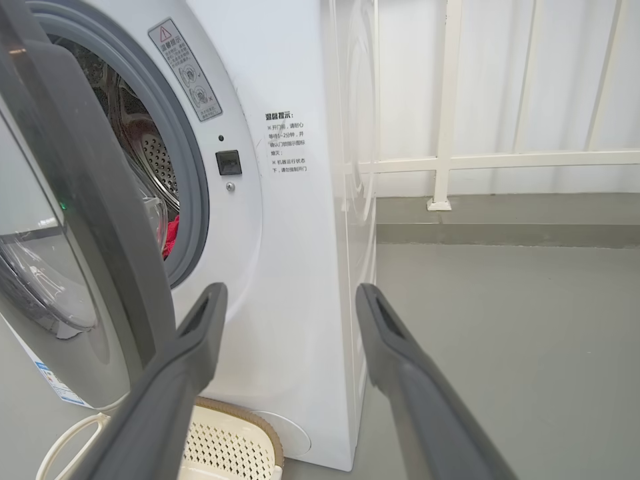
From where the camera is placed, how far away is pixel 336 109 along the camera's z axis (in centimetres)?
27.8

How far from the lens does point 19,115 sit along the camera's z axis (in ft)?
0.428

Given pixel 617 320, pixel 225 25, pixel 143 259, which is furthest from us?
pixel 617 320

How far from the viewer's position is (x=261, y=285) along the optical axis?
0.337m

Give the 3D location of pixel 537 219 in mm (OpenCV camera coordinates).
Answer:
(671, -61, 1091)

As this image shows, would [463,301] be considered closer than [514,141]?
Yes

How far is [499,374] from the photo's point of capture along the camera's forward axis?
647 mm

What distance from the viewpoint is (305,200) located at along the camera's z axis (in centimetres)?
28.5

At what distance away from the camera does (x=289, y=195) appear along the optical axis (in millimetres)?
285

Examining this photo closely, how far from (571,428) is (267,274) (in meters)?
0.574

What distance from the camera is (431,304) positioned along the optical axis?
86.4 centimetres

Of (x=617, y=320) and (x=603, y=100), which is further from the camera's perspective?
(x=603, y=100)

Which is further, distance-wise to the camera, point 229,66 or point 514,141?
point 514,141

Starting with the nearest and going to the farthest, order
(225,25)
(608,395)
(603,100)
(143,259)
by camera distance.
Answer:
(143,259) < (225,25) < (608,395) < (603,100)

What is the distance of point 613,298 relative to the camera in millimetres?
831

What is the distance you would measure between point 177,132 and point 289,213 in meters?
0.131

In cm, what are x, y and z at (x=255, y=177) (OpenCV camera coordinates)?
(-6.1, -5.8, 30.5)

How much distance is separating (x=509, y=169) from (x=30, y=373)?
165.2 cm

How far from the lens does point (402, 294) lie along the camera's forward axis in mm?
908

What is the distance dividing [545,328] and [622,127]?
2.645 ft

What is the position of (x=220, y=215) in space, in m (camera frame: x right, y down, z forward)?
(-0.104, -0.025, 0.332)

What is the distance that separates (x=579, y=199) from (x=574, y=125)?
0.246 m

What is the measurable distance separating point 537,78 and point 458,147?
29.7 cm
